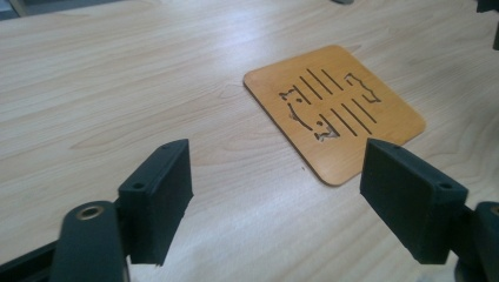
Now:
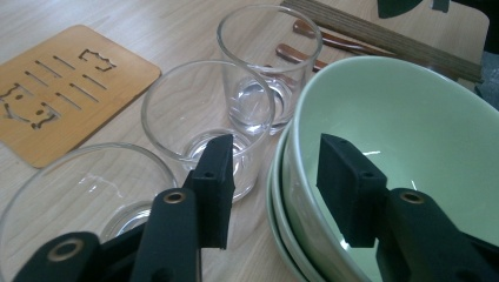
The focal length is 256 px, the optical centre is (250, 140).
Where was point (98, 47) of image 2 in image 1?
[359, 74]
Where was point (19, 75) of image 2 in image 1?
[295, 78]
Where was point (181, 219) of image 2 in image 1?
on the gripper
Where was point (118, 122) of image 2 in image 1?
hidden
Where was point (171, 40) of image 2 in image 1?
[425, 91]
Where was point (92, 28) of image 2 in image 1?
[348, 52]
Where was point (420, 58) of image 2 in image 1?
out of view
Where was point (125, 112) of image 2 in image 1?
hidden
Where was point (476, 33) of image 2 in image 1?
out of view
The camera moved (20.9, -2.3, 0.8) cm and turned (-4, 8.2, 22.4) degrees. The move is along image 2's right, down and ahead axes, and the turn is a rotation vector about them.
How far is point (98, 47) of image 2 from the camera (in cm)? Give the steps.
In image 1: (359, 74)
Lens distortion: small
Without the rotation = (359, 74) rotated by (4, -8.2, -22.4) degrees = (285, 29)
Parallax in x = 285 - 98 = 187 px
Pixels from centre = 285 - 250 = 35 px
Depth = (focal length * move right - pixels from centre * move ahead) / parallax = (256 * 20.9 - 35 * 0.8) / 187 = (5350.4 - 28) / 187 = 5322.4 / 187 = 28.5 cm
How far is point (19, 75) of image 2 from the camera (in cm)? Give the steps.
In image 1: (295, 78)
Lens distortion: small
Without the rotation = (295, 78) rotated by (4, -8.2, -22.4) degrees = (229, 54)
Parallax in x = 229 - 19 = 210 px
Pixels from centre = 229 - 250 = -21 px
Depth = (focal length * move right - pixels from centre * move ahead) / parallax = (256 * 20.9 - (-21) * 0.8) / 210 = (5350.4 - (-16.8)) / 210 = 5367.2 / 210 = 25.6 cm
